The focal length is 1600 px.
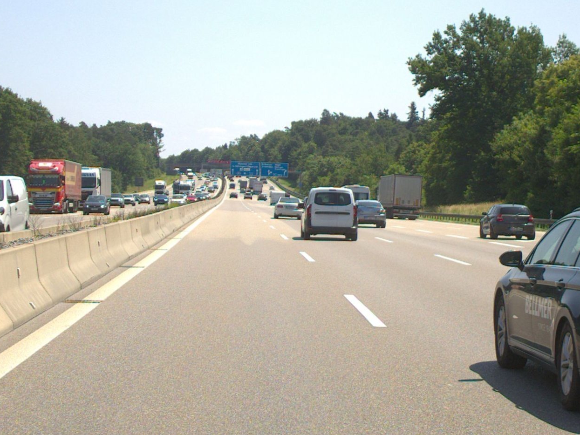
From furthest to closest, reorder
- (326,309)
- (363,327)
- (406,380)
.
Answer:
(326,309)
(363,327)
(406,380)

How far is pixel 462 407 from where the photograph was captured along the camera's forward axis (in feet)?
38.0

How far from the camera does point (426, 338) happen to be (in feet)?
56.5

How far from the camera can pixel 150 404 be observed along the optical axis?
11.7 meters

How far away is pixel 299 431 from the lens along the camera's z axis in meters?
10.3

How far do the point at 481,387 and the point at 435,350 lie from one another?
314cm

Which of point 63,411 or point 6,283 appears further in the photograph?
point 6,283

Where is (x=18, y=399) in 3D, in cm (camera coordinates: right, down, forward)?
(-199, 132, 1168)

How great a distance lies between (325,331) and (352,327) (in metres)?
0.56

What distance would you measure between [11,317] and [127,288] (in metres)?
8.12

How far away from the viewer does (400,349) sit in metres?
15.8

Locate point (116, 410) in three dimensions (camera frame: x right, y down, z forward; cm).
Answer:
(-122, 135, 1120)

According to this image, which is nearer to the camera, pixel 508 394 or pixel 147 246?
pixel 508 394

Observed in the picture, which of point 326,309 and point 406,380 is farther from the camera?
point 326,309

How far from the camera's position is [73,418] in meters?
10.9

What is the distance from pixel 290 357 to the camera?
1500 centimetres

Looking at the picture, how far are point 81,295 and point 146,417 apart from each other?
1154 cm

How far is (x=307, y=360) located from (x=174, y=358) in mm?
1235

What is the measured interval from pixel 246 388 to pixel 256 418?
5.44ft

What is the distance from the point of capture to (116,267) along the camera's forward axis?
28.3m

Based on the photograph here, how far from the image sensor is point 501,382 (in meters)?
13.4

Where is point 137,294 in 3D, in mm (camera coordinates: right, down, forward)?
(-2239, 1120, 23374)

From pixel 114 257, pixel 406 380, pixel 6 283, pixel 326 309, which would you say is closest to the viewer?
pixel 406 380
